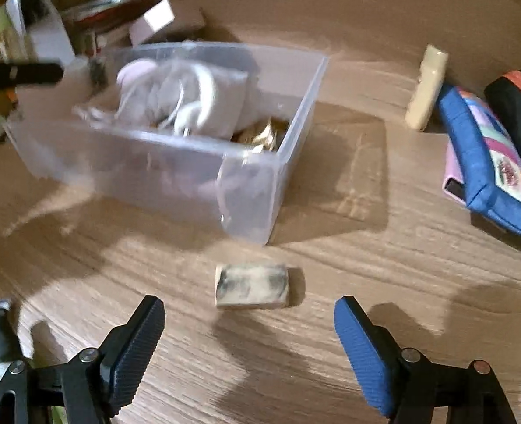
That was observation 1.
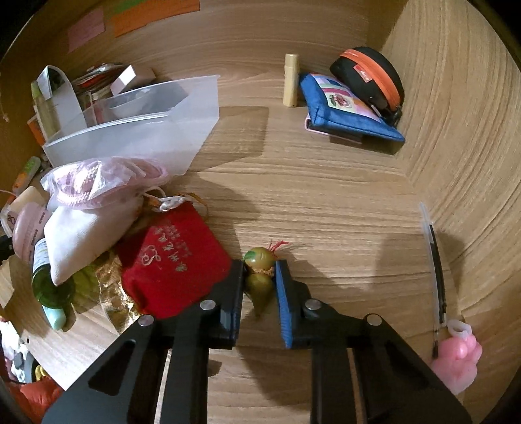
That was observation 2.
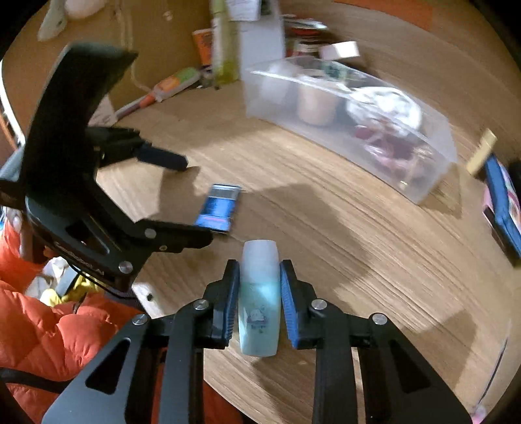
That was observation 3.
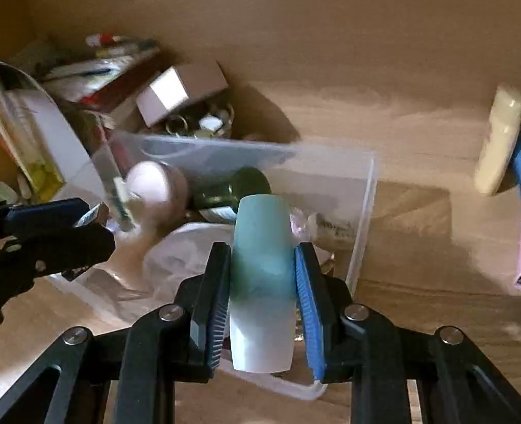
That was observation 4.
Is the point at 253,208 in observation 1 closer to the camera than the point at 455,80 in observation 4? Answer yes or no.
Yes.
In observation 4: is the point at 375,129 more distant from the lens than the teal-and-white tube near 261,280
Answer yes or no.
Yes.
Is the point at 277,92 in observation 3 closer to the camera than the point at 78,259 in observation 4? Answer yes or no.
No.
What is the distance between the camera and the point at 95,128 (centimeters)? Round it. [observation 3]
12
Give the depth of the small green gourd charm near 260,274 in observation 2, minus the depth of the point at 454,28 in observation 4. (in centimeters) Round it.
-8
